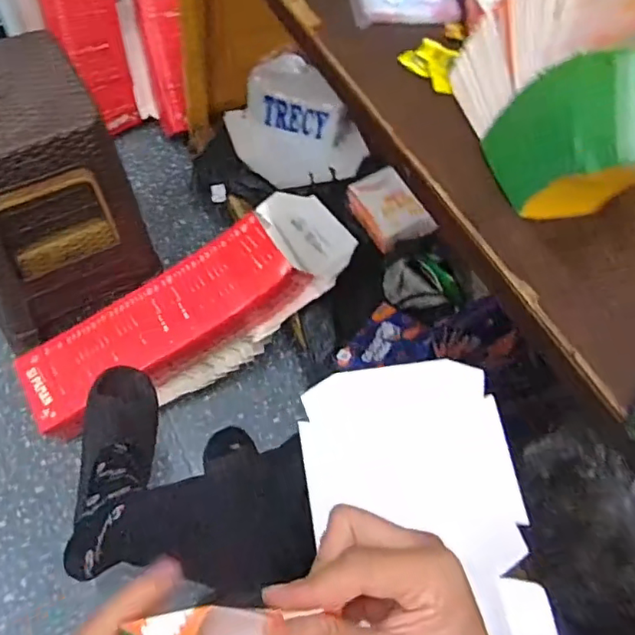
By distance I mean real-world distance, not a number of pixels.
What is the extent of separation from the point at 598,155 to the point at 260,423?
926mm

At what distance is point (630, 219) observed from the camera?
0.639 meters

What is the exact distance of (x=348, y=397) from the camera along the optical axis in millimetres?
529

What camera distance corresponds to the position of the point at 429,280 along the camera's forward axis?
3.912 feet

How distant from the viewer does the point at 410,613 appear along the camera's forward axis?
293 mm

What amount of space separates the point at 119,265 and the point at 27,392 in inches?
13.19

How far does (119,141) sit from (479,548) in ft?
5.091

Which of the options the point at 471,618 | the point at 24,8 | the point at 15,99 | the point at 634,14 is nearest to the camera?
the point at 471,618

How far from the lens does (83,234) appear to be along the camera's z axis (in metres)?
1.102

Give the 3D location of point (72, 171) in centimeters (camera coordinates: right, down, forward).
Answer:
(-42.7, -25.3, 91.4)

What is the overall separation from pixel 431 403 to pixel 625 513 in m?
0.501

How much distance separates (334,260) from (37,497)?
0.806 m

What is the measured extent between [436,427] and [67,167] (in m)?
0.743

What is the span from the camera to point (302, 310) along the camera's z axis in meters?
1.290

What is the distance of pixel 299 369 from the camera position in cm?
136.2

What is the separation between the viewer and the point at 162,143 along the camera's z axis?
1664mm

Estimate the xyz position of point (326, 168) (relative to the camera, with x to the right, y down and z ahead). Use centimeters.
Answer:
(1.7, -40.1, 147.2)

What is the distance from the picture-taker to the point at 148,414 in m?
0.966

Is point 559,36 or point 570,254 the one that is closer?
point 559,36

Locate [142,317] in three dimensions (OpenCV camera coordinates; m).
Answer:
(-0.385, -0.004, 1.194)

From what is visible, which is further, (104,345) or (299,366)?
(299,366)

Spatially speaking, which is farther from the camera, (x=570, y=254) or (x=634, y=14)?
(x=570, y=254)

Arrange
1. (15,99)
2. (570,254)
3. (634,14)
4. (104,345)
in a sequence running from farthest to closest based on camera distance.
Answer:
(104,345)
(15,99)
(570,254)
(634,14)
